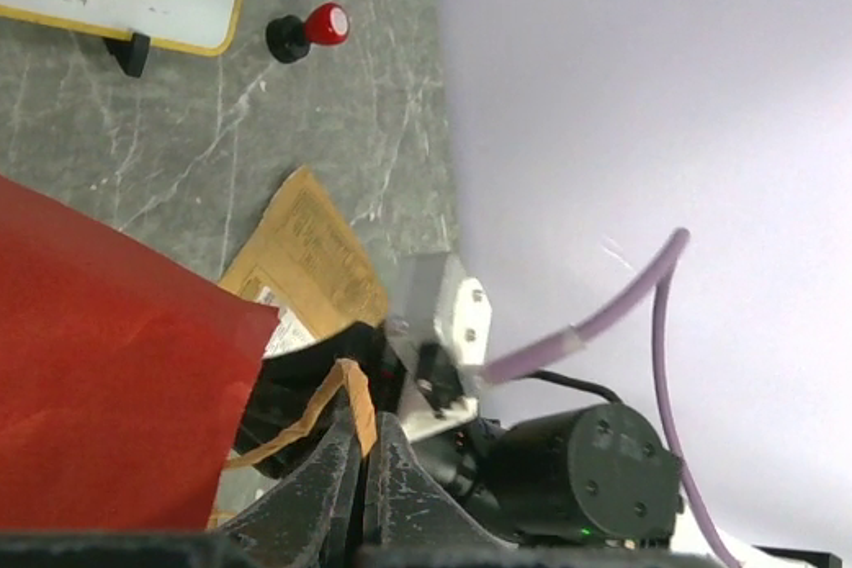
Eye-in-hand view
[INFO] the red cap near [326, 27] width across (centimetres): 4.0
